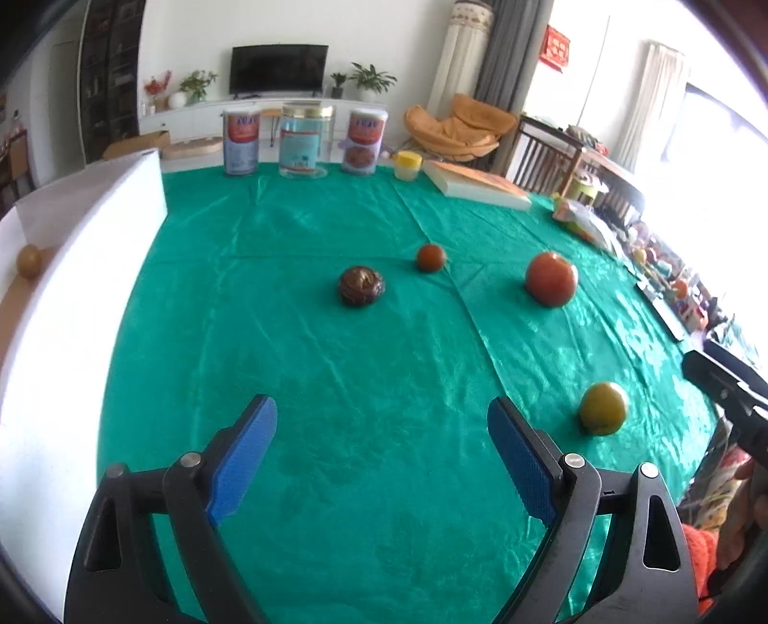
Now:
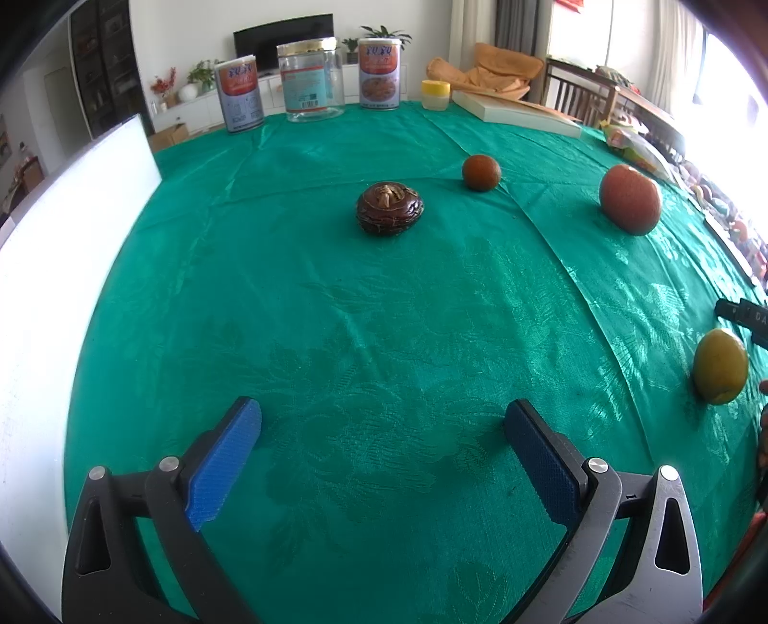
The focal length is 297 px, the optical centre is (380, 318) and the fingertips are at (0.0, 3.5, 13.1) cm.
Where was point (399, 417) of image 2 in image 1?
[362, 425]
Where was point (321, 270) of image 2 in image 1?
[312, 327]
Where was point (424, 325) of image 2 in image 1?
[378, 371]
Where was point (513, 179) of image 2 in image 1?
[456, 260]
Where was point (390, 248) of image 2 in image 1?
[360, 316]
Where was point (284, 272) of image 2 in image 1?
[286, 326]
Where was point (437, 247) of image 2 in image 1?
[391, 318]
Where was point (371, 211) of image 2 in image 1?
[349, 289]
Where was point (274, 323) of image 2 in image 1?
[282, 361]
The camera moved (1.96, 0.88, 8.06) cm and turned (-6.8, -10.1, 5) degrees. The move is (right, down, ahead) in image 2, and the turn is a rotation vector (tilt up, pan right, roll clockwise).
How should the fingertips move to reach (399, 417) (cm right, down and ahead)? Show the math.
In image 1: (362, 425)
Lens distortion: too large to triangulate
Depth by eye ~ 11.1 cm
Right of the camera ~ 0.7 cm
Down from the camera ~ 3.9 cm
From the fingertips = (right, down, depth) - fingertips = (0.7, 3.9, 11.1) - (0.0, 3.5, 13.1) = (0.7, 0.4, -2.0) cm
Between the fingers? yes
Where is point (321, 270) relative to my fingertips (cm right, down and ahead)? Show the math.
In image 1: (312, 327)
Lens distortion: small
Without the rotation = (312, 327) rotated by (6.8, 10.1, -5) degrees = (365, 295)
Shift in x = 365 - 321 = 44 px
Pixels from centre = 365 - 380 = -15 px
Depth = (focal length * move right - pixels from centre * move ahead) / shift = (297 * 1.96 - (-15) * 8.06) / 44 = (582.12 - (-120.9)) / 44 = 703.02 / 44 = 16.0 cm
Right of the camera = (x - centre x) * depth / focal length = (321 - 380) * 16.0 / 297 = -3.2 cm
Down from the camera = (y - centre y) * depth / focal length = (270 - 318) * 16.0 / 297 = -2.6 cm
From the fingertips = (right, down, depth) - fingertips = (-3.2, -2.6, 16.0) - (0.0, 3.5, 13.1) = (-3.2, -6.1, 2.9) cm
Between the fingers? no
